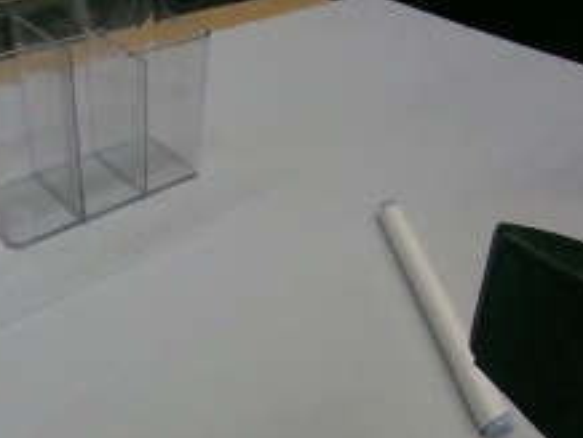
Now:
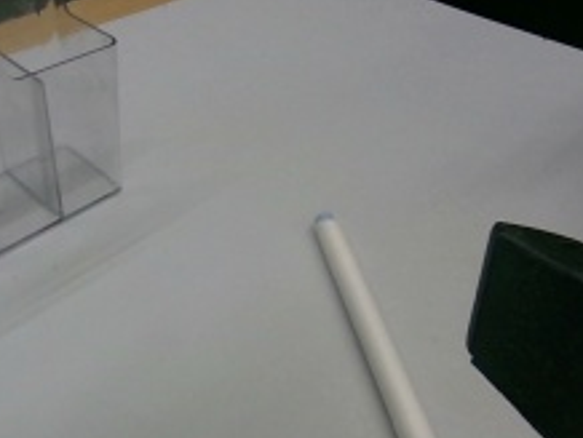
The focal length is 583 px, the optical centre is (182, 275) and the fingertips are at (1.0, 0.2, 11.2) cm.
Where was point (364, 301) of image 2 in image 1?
[427, 274]
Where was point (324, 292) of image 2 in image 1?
[388, 269]
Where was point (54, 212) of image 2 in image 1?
[138, 188]
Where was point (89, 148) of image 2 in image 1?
[171, 137]
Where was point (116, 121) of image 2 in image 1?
[200, 108]
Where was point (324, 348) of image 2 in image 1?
[389, 313]
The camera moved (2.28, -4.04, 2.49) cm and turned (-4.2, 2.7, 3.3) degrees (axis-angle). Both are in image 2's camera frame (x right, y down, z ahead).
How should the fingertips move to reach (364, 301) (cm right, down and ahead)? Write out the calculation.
In image 1: (427, 274)
Lens distortion: small
Without the rotation = (427, 274) rotated by (4.2, -2.7, -3.3) degrees = (394, 218)
Parallax in y = 218 − 301 = -83 px
Pixels from centre = 218 − 275 = -57 px
Depth = (focal length × move down − pixels from centre × move ahead) / parallax = (583 × (-4.04) − (-57) × 2.49) / (-83) = (-2355.32 − (-141.93)) / (-83) = -2213.39 / (-83) = 26.7 cm
Right of the camera = (x − centre x) × depth / focal length = (364 − 182) × 26.7 / 583 = 8.3 cm
Down from the camera = (y − centre y) × depth / focal length = (301 − 275) × 26.7 / 583 = 1.2 cm
From the fingertips = (right, down, depth) − fingertips = (8.3, 1.2, 26.7) − (1.0, 0.2, 11.2) = (7.3, 1.0, 15.5) cm
Between the fingers? no
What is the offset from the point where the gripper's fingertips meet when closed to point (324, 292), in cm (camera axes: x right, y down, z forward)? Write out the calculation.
In image 1: (388, 269)
Lens distortion: small
Without the rotation = (388, 269) rotated by (4.2, -2.7, -3.3) degrees = (356, 216)
Parallax in y = 216 − 292 = -76 px
Pixels from centre = 216 − 275 = -59 px
Depth = (focal length × move down − pixels from centre × move ahead) / parallax = (583 × (-4.04) − (-59) × 2.49) / (-76) = (-2355.32 − (-146.91)) / (-76) = -2208.41 / (-76) = 29.1 cm
Right of the camera = (x − centre x) × depth / focal length = (324 − 182) × 29.1 / 583 = 7.1 cm
Down from the camera = (y − centre y) × depth / focal length = (292 − 275) × 29.1 / 583 = 0.8 cm
From the fingertips = (right, down, depth) − fingertips = (7.1, 0.8, 29.1) − (1.0, 0.2, 11.2) = (6.1, 0.6, 17.9) cm
Between the fingers? no
